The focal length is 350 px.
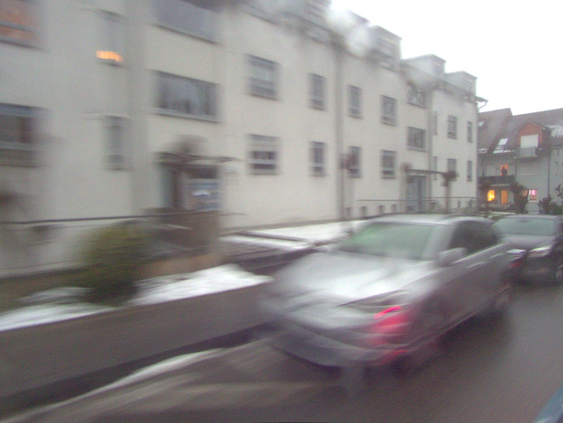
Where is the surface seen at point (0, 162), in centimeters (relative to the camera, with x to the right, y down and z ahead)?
(-646, -108, 834)

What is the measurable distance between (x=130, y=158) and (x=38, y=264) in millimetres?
5811

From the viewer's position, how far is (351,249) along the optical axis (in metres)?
4.60

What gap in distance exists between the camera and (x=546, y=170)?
35.2 m

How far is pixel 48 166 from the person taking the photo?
8.96 m

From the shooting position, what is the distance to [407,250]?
5217 mm

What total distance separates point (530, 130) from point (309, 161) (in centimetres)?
3386

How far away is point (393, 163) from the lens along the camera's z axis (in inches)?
746

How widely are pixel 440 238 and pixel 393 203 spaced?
50.3 ft

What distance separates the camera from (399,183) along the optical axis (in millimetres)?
18934

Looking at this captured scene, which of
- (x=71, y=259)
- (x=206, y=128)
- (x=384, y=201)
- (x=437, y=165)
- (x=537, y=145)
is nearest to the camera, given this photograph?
(x=71, y=259)

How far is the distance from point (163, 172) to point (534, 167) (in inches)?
1531

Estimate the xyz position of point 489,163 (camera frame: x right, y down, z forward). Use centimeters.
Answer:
(2408, -535, 3925)

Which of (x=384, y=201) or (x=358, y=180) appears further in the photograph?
(x=384, y=201)

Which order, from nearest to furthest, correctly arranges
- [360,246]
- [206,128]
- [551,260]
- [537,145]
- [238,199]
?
1. [360,246]
2. [551,260]
3. [206,128]
4. [238,199]
5. [537,145]

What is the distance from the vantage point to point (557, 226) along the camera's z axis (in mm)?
7975

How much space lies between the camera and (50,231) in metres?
9.16

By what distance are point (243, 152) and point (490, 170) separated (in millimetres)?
37046

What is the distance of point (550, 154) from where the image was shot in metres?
34.9

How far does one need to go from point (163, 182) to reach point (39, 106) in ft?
16.6

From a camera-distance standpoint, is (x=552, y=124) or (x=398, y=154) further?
(x=552, y=124)

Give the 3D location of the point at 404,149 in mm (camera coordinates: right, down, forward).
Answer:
(6865, -3291, 19147)

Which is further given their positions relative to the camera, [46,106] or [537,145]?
[537,145]
